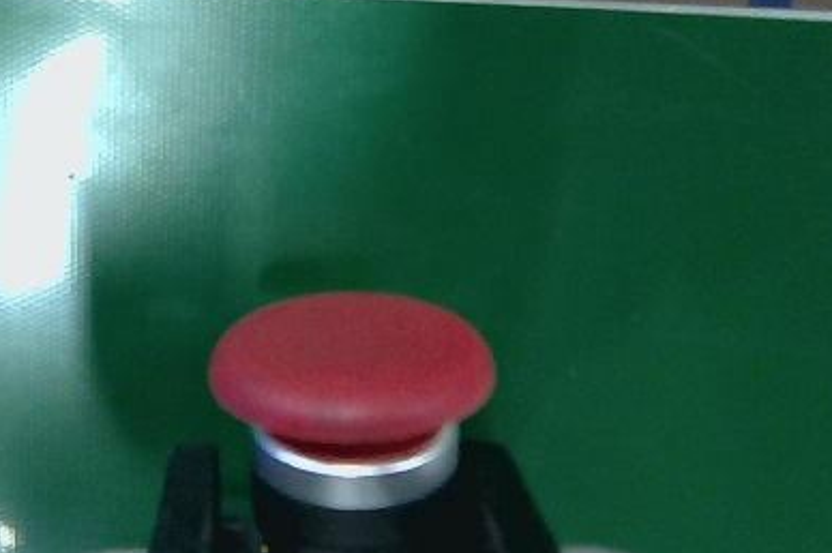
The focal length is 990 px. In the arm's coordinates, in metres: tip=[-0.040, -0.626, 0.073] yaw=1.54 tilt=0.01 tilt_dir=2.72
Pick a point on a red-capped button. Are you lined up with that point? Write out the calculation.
Red-capped button: pixel (352, 376)
Where the gripper would land: (353, 501)
Error right in the image ~ -0.001 m
Error up in the image ~ 0.028 m
Image right, in the arm's axes = (cos(yaw), sin(yaw)) = (cos(1.54), sin(1.54)) = (0.031, 1.000)
Image up, in the arm's axes = (-sin(yaw), cos(yaw)) = (-1.000, 0.031)
Move = error right * image right + error up * image up = -0.001 * (0.031, 1.000) + 0.028 * (-1.000, 0.031) = (-0.028, 0.000) m
Target = tip + move = (-0.040, -0.626) + (-0.028, 0.000) = (-0.068, -0.626) m
Distance to move = sqrt((-0.028)**2 + 0.000**2) = 0.028 m
Lined up (within 0.02 m)? 0.028 >= 0.02, so no
